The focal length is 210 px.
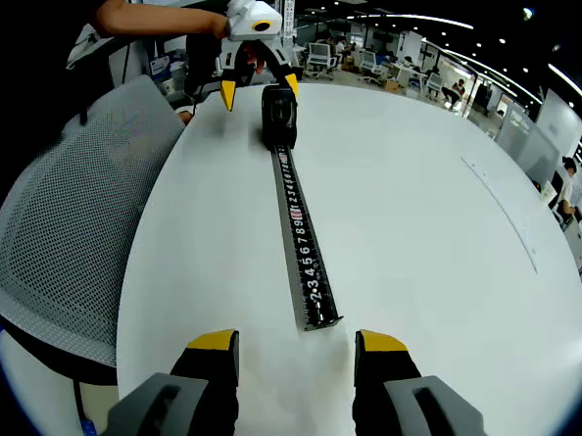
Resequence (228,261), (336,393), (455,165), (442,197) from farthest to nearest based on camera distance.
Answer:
(455,165) > (442,197) > (228,261) > (336,393)

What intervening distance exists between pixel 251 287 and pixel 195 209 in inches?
4.32

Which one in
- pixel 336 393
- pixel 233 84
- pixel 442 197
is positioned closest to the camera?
pixel 336 393

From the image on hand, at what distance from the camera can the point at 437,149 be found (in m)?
0.332

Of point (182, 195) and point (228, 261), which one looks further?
point (182, 195)

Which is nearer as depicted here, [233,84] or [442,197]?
[442,197]

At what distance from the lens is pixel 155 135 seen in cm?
28.0

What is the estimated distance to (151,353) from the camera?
0.111m

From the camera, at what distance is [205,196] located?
219mm

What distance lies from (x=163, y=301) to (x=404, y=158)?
1.197 ft

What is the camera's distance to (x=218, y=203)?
0.698 ft

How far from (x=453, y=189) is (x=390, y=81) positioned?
4528 mm

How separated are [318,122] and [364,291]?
0.302 metres

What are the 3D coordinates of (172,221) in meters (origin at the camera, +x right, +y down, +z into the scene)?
(-0.125, 0.003, 0.195)

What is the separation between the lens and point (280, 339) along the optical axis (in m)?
0.130

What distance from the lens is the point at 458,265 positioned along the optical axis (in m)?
0.167

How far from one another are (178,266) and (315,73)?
4602 millimetres

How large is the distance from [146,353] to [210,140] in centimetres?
30.5

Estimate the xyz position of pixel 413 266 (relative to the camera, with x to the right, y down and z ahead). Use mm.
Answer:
(116, 45, 168)

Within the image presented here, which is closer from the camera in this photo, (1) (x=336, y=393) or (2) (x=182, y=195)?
(1) (x=336, y=393)

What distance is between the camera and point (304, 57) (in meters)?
3.382

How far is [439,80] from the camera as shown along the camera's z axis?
3.064 meters

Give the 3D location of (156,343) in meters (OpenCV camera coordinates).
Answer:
(-0.109, 0.097, 0.117)
